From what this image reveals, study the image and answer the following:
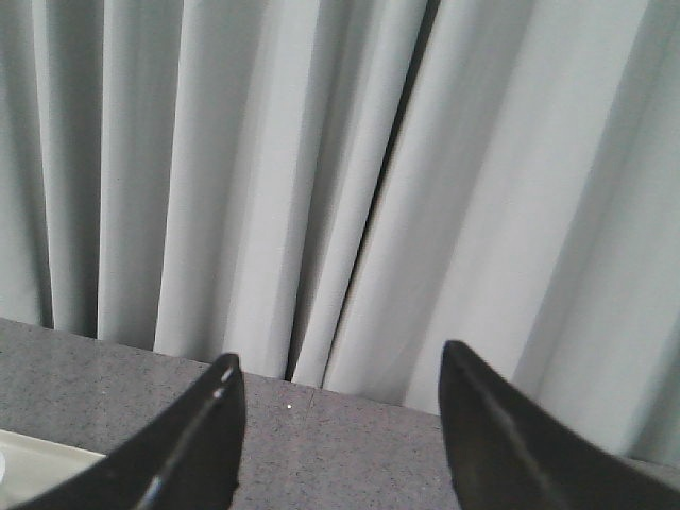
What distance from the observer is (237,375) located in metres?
0.101

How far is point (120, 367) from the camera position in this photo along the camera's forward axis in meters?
0.681

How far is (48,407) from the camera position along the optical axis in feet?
1.945

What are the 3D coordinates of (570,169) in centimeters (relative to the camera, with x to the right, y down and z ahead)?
(25.6, -8.1, 57.8)

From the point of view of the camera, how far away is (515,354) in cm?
65.7

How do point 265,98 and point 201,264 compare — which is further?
point 201,264

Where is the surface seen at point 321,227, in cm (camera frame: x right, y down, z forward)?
(-1.9, -1.9, 65.8)

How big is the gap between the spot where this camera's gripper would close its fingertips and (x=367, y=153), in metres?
0.498

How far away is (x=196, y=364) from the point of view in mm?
710

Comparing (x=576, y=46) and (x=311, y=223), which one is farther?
(x=311, y=223)

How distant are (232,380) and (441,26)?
0.527 metres

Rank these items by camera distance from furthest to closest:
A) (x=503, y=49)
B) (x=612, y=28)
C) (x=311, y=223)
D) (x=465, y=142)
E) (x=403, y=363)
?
(x=403, y=363) → (x=311, y=223) → (x=465, y=142) → (x=503, y=49) → (x=612, y=28)

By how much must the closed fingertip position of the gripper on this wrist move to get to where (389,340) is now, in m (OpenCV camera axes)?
(0.067, 0.098, 0.582)

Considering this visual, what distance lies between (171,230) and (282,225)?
141 mm

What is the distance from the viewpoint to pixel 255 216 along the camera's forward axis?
0.653 m

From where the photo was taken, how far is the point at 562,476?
65 mm

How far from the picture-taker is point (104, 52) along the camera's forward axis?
1.975 feet

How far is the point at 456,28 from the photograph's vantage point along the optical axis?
0.541m

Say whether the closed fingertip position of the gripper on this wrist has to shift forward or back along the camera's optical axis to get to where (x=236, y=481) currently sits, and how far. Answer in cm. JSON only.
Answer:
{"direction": "back", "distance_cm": 1.7}

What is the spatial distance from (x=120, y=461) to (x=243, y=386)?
33 mm

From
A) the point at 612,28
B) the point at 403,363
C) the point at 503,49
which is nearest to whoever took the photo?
the point at 612,28

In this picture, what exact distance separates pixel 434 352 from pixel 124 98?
1.666 ft

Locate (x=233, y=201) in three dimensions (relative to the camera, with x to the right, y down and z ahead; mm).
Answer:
(-133, -53, 671)

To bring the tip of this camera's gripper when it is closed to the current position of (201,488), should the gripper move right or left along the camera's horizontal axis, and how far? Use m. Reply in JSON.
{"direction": "left", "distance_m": 0.023}

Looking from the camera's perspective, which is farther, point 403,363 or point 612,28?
point 403,363

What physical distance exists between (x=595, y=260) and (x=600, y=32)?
0.863ft

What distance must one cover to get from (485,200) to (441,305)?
0.499ft
